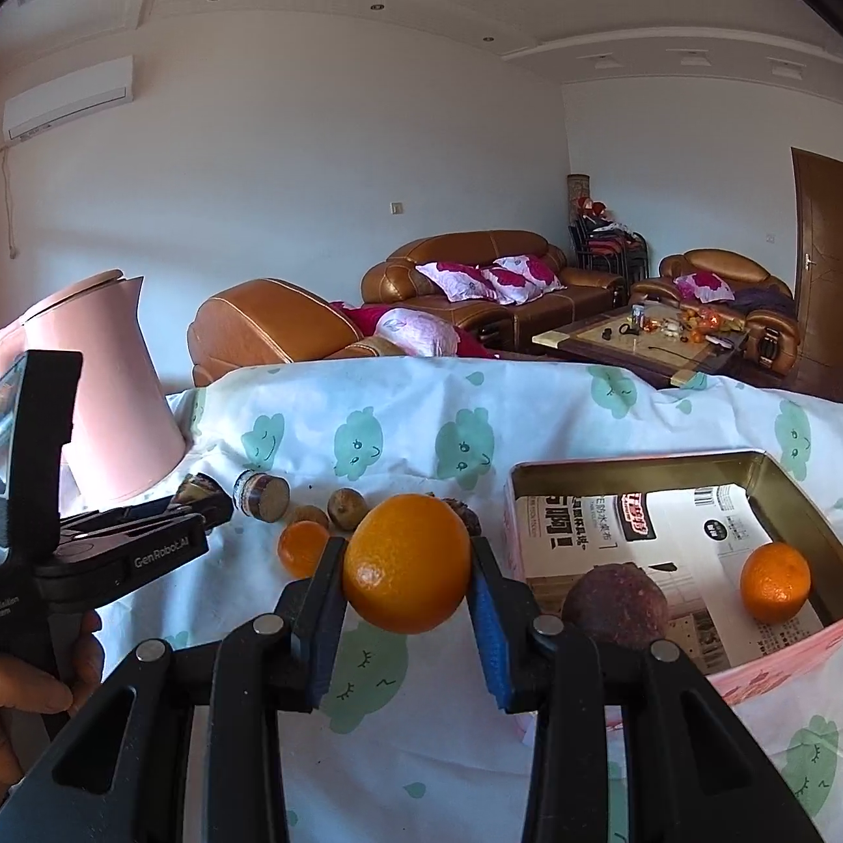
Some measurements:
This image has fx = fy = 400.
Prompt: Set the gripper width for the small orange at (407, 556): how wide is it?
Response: 1.3 in

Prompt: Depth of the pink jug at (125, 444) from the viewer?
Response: 12.6 in

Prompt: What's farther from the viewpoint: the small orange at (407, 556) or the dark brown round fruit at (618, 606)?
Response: the dark brown round fruit

